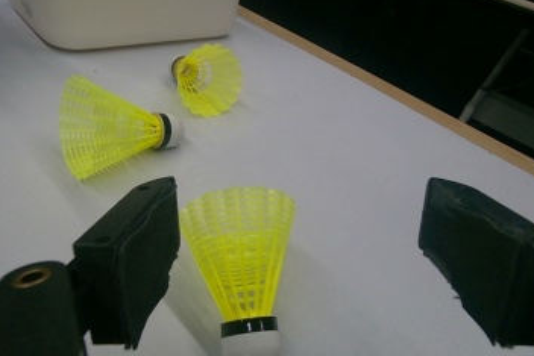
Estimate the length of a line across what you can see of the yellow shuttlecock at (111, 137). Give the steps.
True span: about 5.2 cm
Edge pixels: (96, 172), (127, 102)
Span in pixels = sqrt((127 - 96)^2 + (172 - 102)^2) = 77 px
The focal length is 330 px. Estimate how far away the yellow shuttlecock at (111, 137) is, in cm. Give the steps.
Distance from the camera = focal length * true span / span in pixels = 330 * 5.2 / 77 = 22.3 cm
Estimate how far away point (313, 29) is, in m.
1.525
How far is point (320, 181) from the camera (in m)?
0.271
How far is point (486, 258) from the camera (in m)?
0.074
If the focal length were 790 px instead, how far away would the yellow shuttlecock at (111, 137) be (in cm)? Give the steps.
Distance from the camera = focal length * true span / span in pixels = 790 * 5.2 / 77 = 53.4 cm
